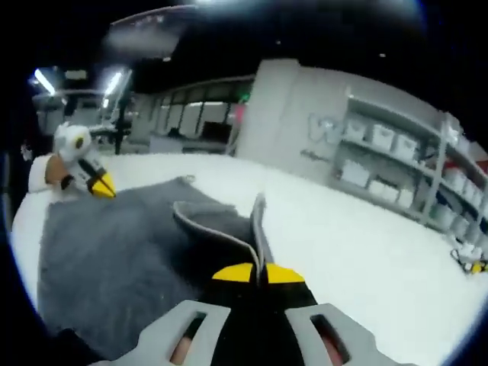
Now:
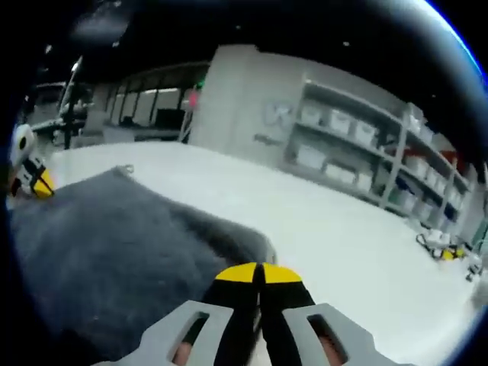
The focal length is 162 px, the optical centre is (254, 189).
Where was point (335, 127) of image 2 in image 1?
[379, 143]
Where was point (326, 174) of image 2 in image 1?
[370, 191]
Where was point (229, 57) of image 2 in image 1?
[272, 71]
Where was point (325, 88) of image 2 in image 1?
[367, 102]
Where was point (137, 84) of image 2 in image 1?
[182, 96]
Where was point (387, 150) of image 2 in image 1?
[428, 164]
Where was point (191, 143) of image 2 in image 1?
[238, 157]
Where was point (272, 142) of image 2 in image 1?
[318, 158]
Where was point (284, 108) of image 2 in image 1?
[329, 124]
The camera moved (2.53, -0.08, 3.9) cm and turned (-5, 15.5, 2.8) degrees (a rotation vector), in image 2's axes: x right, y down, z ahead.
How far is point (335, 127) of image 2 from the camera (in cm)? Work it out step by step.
Match in image 1: (379, 143)
Lens distortion: too large to triangulate
Depth by eye ≈ 161.9 cm
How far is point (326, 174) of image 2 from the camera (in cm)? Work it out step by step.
Match in image 1: (370, 191)
Lens distortion: too large to triangulate
Depth by eye ≈ 203.1 cm
